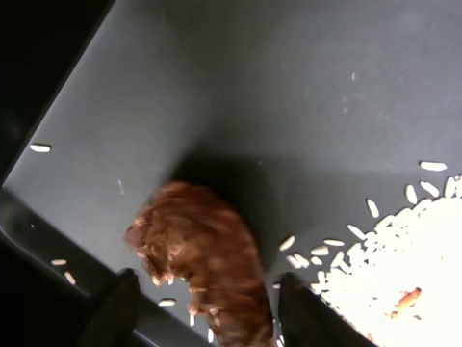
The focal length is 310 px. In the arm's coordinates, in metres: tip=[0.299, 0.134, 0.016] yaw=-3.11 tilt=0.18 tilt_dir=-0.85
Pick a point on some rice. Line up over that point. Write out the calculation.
Rice: pixel (449, 240)
Going straight down, the gripper lands at: (206, 285)
Gap right in the image ≈ 0.076 m
Gap up in the image ≈ 0.012 m
Image right, in the arm's axes = (cos(yaw), sin(yaw)) = (cos(-3.11), sin(-3.11)) = (-1.000, -0.032)
Image up, in the arm's axes = (-sin(yaw), cos(yaw)) = (0.032, -1.000)
Move = gap right * image right + gap up * image up = 0.076 * (-1.000, -0.032) + 0.012 * (0.032, -1.000) = (-0.076, -0.014) m
Goal = tip + move = (0.299, 0.134) + (-0.076, -0.014) = (0.223, 0.120) m
Distance to move = sqrt((-0.076)^2 + (-0.014)^2) = 0.077 m
Lined up already (within 0.02 m)? 0.077 >= 0.02, so no
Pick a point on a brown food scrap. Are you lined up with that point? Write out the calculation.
Brown food scrap: pixel (193, 253)
Going straight down, the gripper lands at: (206, 285)
Gap right in the image ≈ -0.004 m
Gap up in the image ≈ 0.013 m
Image right, in the arm's axes = (cos(yaw), sin(yaw)) = (cos(-3.11), sin(-3.11)) = (-1.000, -0.032)
Image up, in the arm's axes = (-sin(yaw), cos(yaw)) = (0.032, -1.000)
Move = gap right * image right + gap up * image up = -0.004 * (-1.000, -0.032) + 0.013 * (0.032, -1.000) = (0.004, -0.013) m
Goal = tip + move = (0.299, 0.134) + (0.004, -0.013) = (0.303, 0.121) m
Distance to move = sqrt(0.004^2 + (-0.013)^2) = 0.014 m
Lined up (within 0.02 m)? 0.014 < 0.02, so yes
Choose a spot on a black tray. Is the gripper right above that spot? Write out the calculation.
Black tray: pixel (305, 106)
Going straight down, the gripper lands at: (206, 285)
Gap right in the image ≈ 0.027 m
Gap up in the image ≈ 0.052 m
Image right, in the arm's axes = (cos(yaw), sin(yaw)) = (cos(-3.11), sin(-3.11)) = (-1.000, -0.032)
Image up, in the arm's axes = (-sin(yaw), cos(yaw)) = (0.032, -1.000)
Move = gap right * image right + gap up * image up = 0.027 * (-1.000, -0.032) + 0.052 * (0.032, -1.000) = (-0.025, -0.053) m
Goal = tip + move = (0.299, 0.134) + (-0.025, -0.053) = (0.274, 0.081) m
Distance to move = sqrt((-0.025)^2 + (-0.053)^2) = 0.059 m
Lined up (within 0.02 m)? 0.059 >= 0.02, so no
